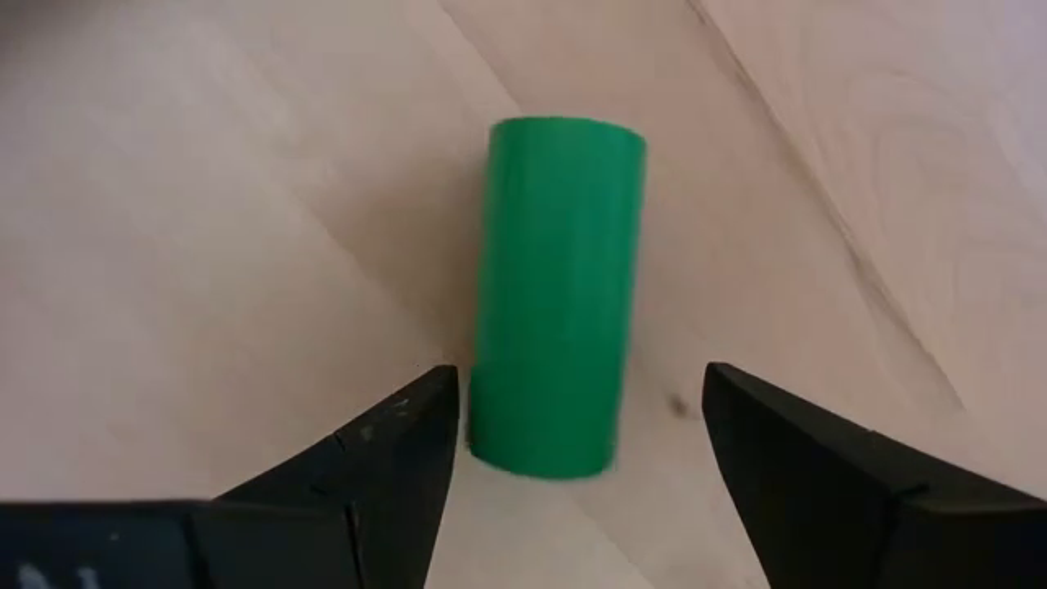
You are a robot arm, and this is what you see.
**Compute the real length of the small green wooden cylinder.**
6.1 centimeters

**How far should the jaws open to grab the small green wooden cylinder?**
2.8 centimeters

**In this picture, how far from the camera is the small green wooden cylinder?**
8.9 centimeters

